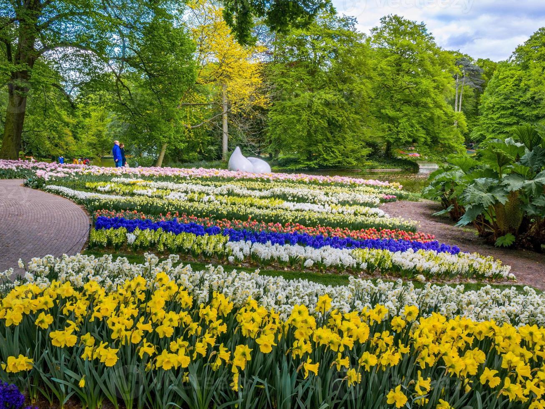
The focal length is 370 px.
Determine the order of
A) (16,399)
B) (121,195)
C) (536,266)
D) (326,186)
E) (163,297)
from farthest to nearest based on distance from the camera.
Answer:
(326,186), (121,195), (536,266), (163,297), (16,399)

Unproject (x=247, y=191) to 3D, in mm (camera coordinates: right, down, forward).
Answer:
(-711, -380, 10601)

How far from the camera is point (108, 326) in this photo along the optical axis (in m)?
2.12

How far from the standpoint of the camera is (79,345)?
6.53 feet

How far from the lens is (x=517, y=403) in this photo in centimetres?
186

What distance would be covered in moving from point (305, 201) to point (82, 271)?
7.46 meters

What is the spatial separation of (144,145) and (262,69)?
9.92m

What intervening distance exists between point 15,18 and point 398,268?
467 inches

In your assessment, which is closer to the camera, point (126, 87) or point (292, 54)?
point (126, 87)

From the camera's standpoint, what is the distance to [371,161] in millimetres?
26407

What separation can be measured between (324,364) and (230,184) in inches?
408

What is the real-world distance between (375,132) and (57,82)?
1924cm

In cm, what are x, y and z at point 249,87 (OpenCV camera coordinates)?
(-148, -740, 2323)

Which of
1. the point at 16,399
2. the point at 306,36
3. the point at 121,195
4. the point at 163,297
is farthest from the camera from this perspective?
the point at 306,36

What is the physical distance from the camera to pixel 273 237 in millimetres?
5512

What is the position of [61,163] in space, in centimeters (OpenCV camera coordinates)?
(-960, -185, 1659)

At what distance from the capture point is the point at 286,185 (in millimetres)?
12914

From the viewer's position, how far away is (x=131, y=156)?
2898 cm

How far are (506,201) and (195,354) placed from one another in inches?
229

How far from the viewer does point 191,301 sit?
2386 millimetres

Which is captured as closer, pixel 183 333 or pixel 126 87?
pixel 183 333

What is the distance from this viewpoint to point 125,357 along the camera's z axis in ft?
6.42
